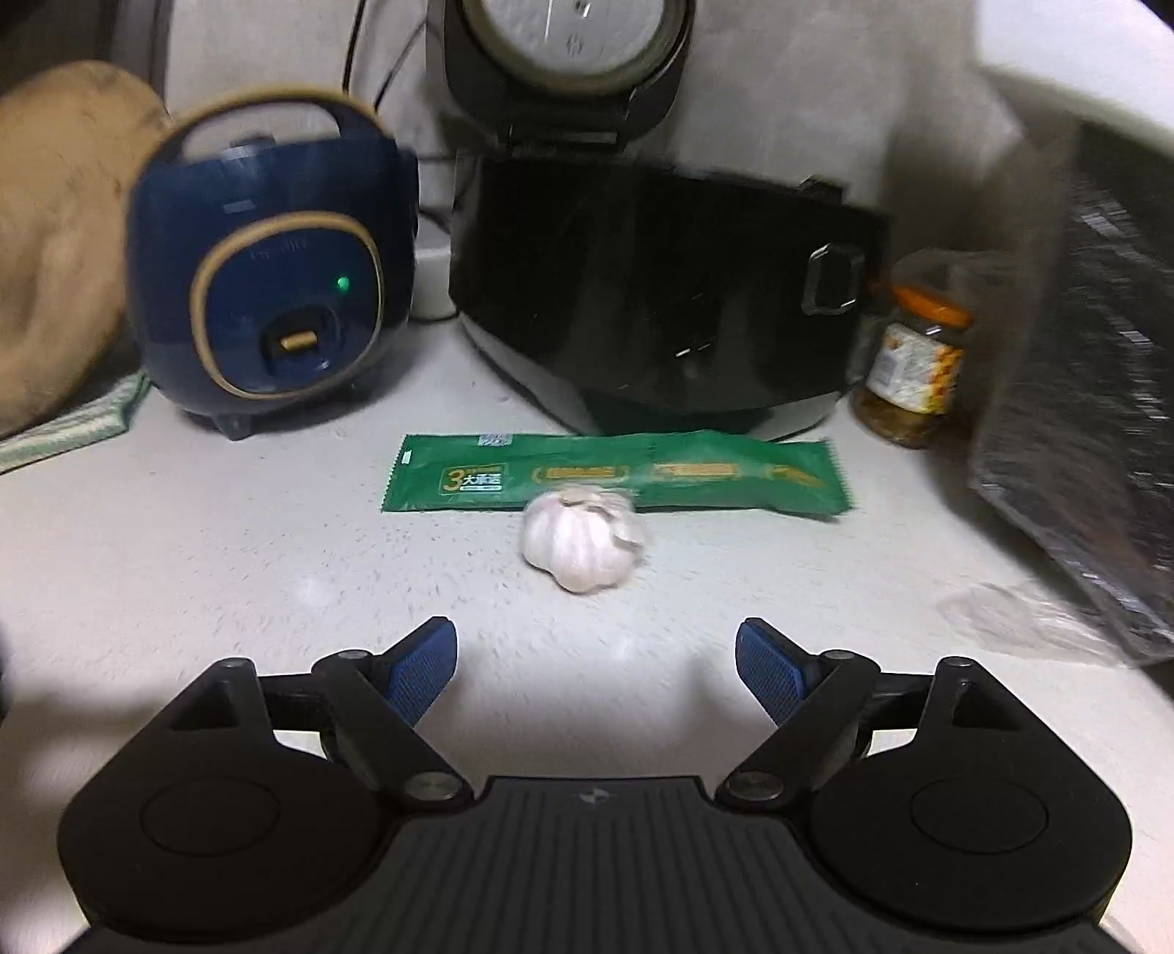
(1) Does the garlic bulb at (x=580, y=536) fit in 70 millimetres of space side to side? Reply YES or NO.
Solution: YES.
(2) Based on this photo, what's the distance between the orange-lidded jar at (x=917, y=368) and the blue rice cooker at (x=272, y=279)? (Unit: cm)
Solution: About 42.0 centimetres, straight-line.
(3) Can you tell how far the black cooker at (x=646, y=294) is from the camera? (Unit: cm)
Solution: Looks like 26.2 centimetres.
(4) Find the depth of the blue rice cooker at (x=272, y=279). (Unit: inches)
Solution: Somewhere near 9.5 inches.
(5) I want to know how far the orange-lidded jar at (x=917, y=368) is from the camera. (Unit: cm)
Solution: The camera is 34.0 centimetres from the orange-lidded jar at (x=917, y=368).
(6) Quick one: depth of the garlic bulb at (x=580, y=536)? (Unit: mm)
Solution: 221 millimetres.
